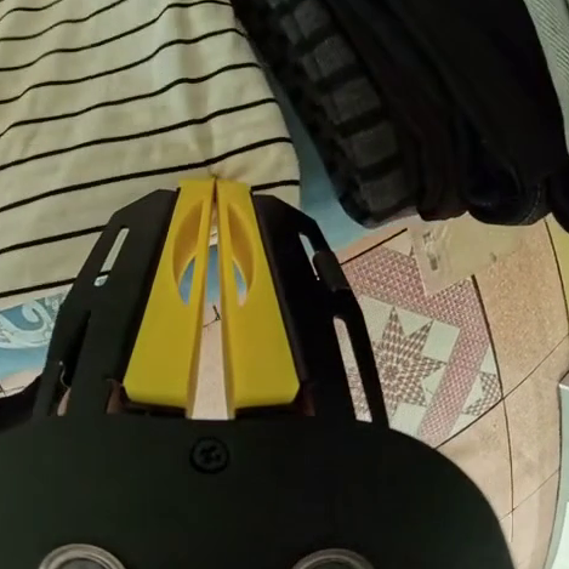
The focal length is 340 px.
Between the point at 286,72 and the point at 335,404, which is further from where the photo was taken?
the point at 286,72

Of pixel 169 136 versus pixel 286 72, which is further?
pixel 286 72

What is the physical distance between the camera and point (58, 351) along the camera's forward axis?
6.4 centimetres

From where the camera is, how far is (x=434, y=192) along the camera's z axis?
0.16 metres

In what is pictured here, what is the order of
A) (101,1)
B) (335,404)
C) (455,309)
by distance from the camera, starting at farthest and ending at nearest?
(455,309) > (101,1) > (335,404)

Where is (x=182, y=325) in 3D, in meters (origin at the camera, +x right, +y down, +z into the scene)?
(-0.022, 0.010, 0.073)

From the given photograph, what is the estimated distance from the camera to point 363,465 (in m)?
0.06

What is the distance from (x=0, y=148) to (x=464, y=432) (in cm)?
114.5

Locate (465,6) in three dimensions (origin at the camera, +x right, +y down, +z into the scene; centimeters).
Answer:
(7.5, -9.5, 9.1)

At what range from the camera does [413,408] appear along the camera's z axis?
0.85 meters

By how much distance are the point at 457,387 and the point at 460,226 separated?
42.0cm

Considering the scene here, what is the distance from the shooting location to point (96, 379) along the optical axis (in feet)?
0.20

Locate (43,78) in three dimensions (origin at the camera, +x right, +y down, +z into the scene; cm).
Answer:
(-13.1, -10.8, 12.9)

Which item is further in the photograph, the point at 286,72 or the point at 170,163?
the point at 286,72

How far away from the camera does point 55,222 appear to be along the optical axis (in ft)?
0.44

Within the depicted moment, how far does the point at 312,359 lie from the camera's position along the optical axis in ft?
0.24

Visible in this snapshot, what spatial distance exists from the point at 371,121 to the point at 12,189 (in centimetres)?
18.7

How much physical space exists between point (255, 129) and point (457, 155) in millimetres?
97

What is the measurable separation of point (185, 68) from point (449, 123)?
132mm

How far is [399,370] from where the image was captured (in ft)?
2.70

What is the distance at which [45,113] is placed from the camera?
0.429 ft

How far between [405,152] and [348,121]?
1.28 inches

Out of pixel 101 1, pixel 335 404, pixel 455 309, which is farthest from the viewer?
pixel 455 309
